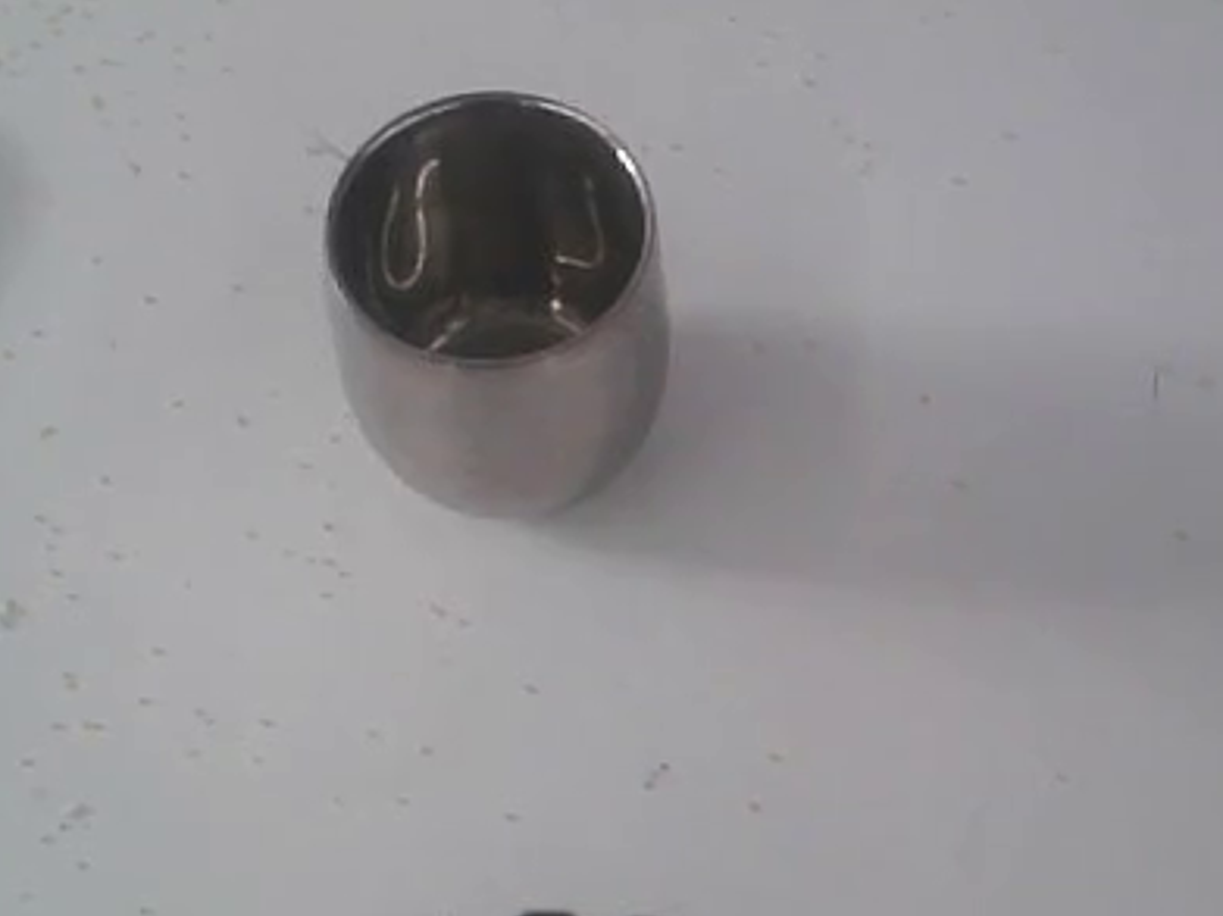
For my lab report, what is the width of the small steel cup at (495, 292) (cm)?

6.7

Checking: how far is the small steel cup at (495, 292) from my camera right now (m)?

0.366

